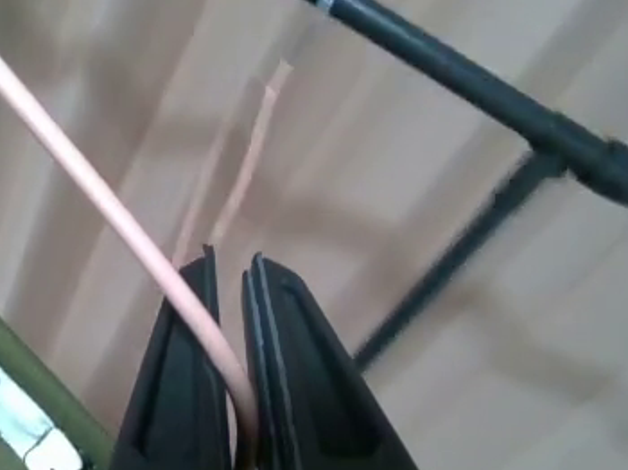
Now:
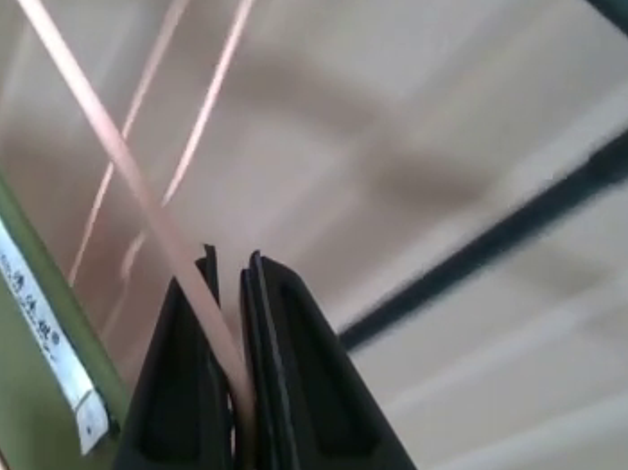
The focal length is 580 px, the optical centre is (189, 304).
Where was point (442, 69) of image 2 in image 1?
[421, 188]
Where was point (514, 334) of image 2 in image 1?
[542, 446]
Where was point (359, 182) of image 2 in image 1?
[371, 286]
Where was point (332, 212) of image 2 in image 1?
[352, 315]
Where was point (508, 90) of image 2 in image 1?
[477, 204]
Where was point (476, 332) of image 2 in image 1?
[505, 444]
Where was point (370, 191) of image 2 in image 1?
[381, 294]
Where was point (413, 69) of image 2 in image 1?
[399, 189]
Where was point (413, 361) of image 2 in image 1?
out of view
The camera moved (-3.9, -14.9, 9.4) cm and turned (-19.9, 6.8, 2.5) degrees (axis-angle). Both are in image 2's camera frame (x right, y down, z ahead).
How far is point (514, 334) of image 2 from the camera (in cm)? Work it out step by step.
Same point in image 1: (542, 446)
Lens distortion: small
Corrected for the turn = (542, 446) rotated by (19.9, -6.8, -2.5) degrees = (449, 226)
Parallax in y = 226 - 334 = -108 px
Pixels from centre = 226 - 304 = -78 px
Depth = (focal length × move down - pixels from centre × move ahead) / parallax = (580 × (-14.9) - (-78) × 9.4) / (-108) = (-8642 - (-733.2)) / (-108) = -7908.8 / (-108) = 73.2 cm
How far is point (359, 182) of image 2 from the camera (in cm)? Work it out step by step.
Same point in image 1: (371, 286)
Lens distortion: small
Corrected for the turn = (371, 286) rotated by (19.9, -6.8, -2.5) degrees = (302, 70)
Parallax in y = 70 - 182 = -112 px
Pixels from centre = 70 - 304 = -234 px
Depth = (focal length × move down - pixels from centre × move ahead) / parallax = (580 × (-14.9) - (-234) × 9.4) / (-112) = (-8642 - (-2199.6)) / (-112) = -6442.4 / (-112) = 57.5 cm
